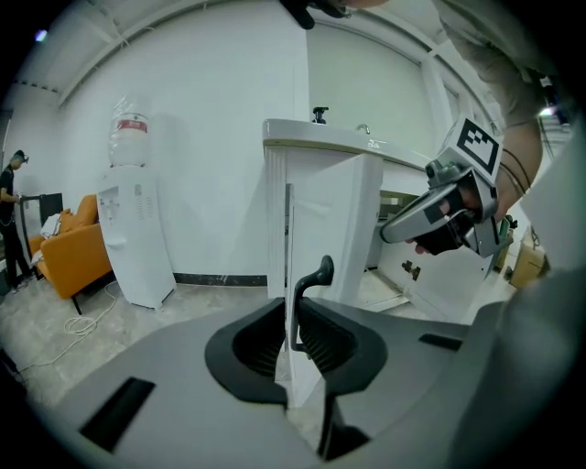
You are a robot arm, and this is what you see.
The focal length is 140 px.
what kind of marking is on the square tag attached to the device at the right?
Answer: it's a black and white blocky pattern, like a fiducial marker.
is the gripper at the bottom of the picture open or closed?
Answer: it looks partly open, with a gap between its two black fingers.
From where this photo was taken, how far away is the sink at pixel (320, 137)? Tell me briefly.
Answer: Depth: 10.8 in.
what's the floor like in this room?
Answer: grey, marbled-looking tile
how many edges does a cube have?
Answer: a cube has 12 edges.
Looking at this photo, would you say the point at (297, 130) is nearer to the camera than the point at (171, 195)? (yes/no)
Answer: Yes.
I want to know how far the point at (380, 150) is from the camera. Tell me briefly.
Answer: I'd estimate 11.9 in.
